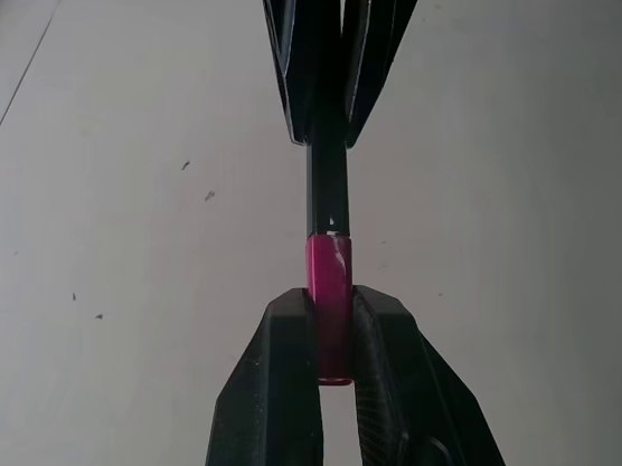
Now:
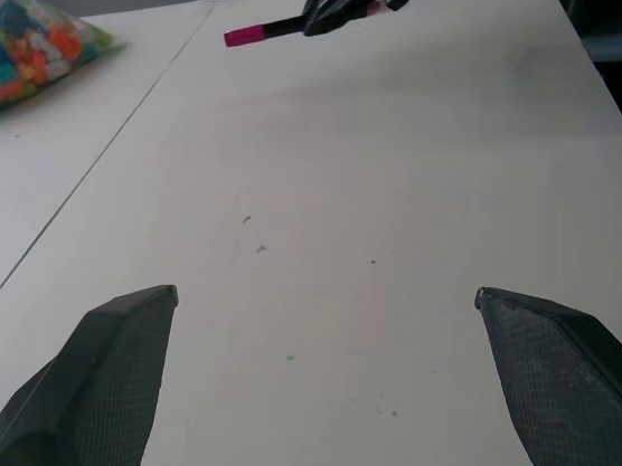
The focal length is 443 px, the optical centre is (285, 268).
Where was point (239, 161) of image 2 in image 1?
[161, 105]
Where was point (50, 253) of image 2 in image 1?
out of view
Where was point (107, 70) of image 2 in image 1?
out of view
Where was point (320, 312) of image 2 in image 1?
[291, 260]
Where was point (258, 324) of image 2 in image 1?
[223, 290]
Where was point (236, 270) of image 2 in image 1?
[184, 233]
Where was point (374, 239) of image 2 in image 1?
hidden
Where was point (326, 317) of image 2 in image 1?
[298, 265]
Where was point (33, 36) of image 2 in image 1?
out of view
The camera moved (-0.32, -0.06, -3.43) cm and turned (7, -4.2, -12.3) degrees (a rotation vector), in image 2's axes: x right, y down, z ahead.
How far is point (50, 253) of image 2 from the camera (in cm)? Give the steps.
In image 1: out of view, so can't triangulate
Depth by eye ≈ 28.7 cm
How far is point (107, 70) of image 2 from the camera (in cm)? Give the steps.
In image 1: out of view, so can't triangulate
Depth by eye ≈ 46.9 cm
